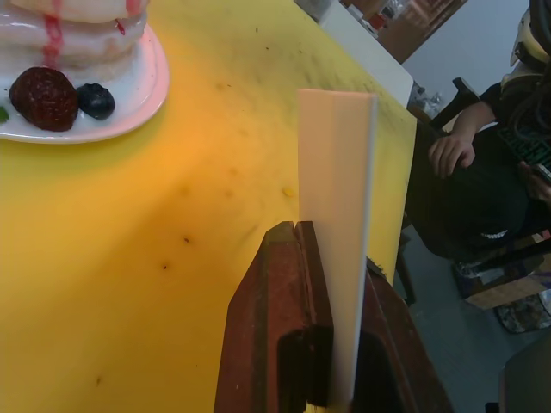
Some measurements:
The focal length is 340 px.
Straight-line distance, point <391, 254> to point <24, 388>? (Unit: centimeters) My estimate is 19.9 centimetres.
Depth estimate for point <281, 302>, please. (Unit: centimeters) Approximately 6.2 centimetres.
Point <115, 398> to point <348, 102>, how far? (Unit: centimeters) 10.3 centimetres or so.
